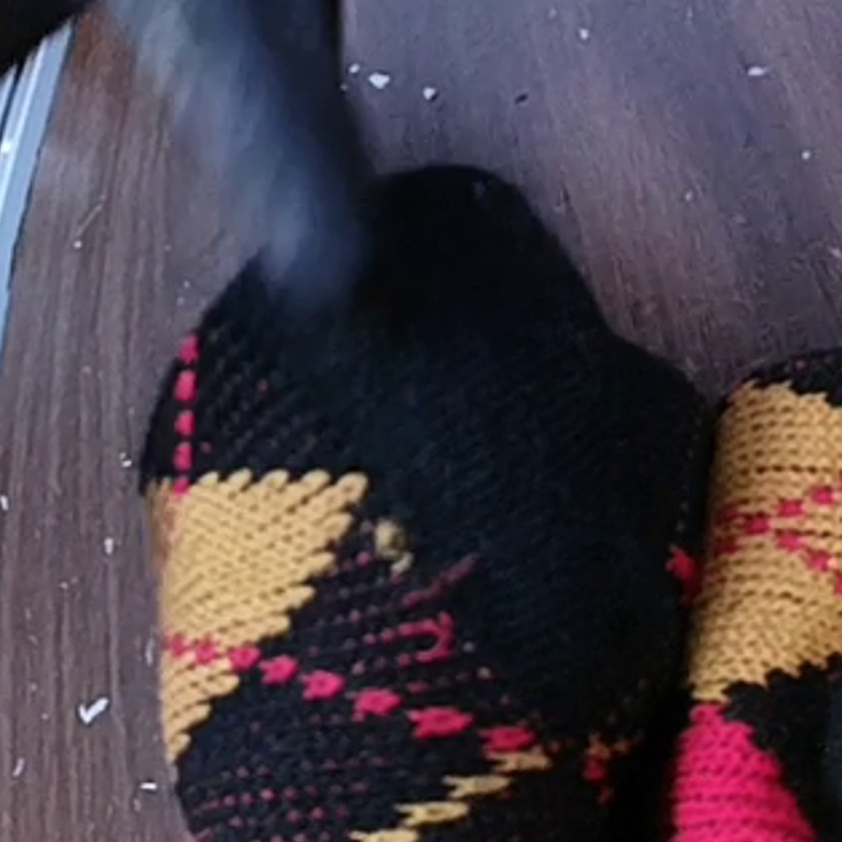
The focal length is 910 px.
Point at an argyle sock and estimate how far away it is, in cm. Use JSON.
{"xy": [422, 494], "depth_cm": 6.9}
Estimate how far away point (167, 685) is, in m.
0.075
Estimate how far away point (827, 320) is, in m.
0.104
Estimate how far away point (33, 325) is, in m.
0.218
